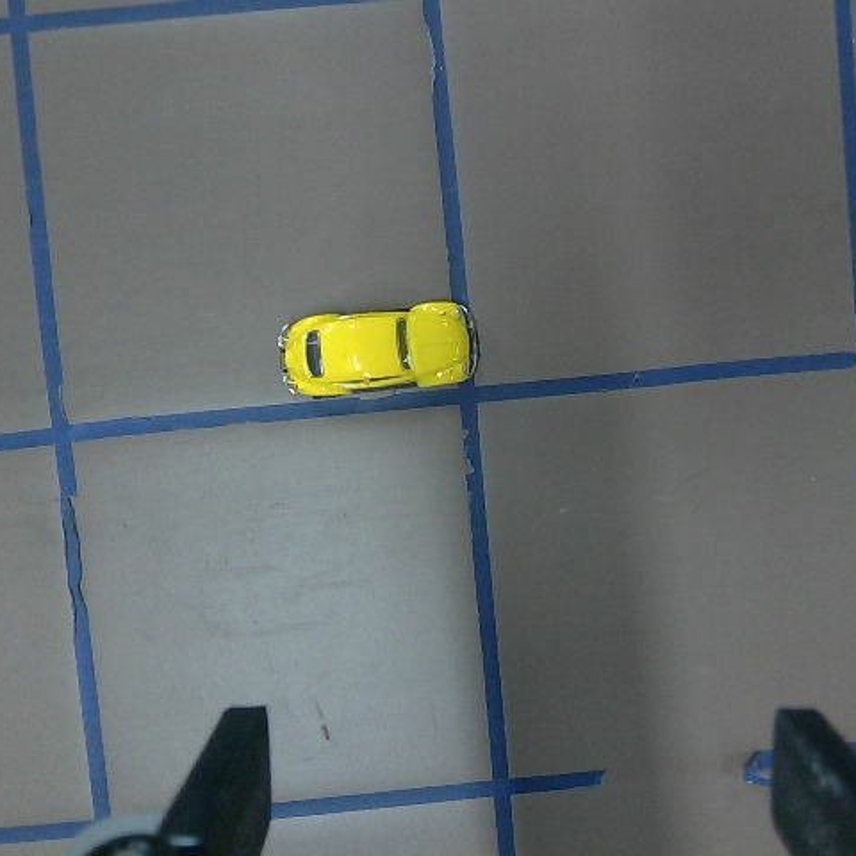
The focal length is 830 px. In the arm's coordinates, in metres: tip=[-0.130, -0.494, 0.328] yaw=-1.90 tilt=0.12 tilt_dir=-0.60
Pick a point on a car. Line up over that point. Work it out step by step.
Car: pixel (419, 346)
Going straight down, the gripper lands at: (458, 529)
Offset right in the image ≈ -0.021 m
Offset up in the image ≈ 0.107 m
Image right, in the arm's axes = (cos(yaw), sin(yaw)) = (cos(-1.90), sin(-1.90)) = (-0.323, -0.946)
Image up, in the arm's axes = (-sin(yaw), cos(yaw)) = (0.946, -0.323)
Move = offset right · image right + offset up · image up = -0.021 · (-0.323, -0.946) + 0.107 · (0.946, -0.323) = (0.108, -0.015) m
New position = tip + move = (-0.130, -0.494) + (0.108, -0.015) = (-0.022, -0.509) m
Distance to move = √(0.108² + (-0.015)²) = 0.109 m
Lined up before the move (within 0.02 m)? 0.109 ≥ 0.02, so no
